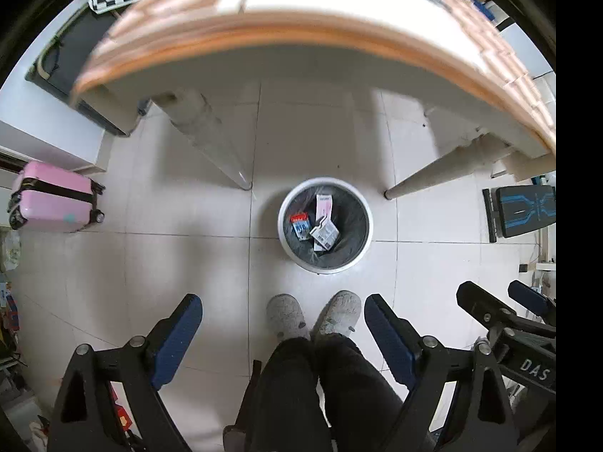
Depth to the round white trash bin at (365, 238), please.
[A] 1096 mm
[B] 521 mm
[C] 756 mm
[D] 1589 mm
B

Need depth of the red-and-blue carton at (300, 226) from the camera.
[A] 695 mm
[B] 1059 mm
A

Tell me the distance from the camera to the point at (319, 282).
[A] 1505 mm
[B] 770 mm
B

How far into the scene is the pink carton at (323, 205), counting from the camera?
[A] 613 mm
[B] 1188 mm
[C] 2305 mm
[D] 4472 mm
A

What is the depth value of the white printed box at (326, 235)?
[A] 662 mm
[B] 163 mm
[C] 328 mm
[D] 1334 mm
A

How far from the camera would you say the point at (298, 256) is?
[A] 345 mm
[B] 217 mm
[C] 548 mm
C

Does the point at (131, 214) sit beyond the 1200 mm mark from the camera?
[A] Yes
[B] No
B

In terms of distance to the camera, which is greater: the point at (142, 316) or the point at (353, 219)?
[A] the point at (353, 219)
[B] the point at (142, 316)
B

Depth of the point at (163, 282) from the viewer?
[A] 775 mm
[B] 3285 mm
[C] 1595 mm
A

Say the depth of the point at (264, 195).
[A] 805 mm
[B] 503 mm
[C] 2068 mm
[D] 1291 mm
A

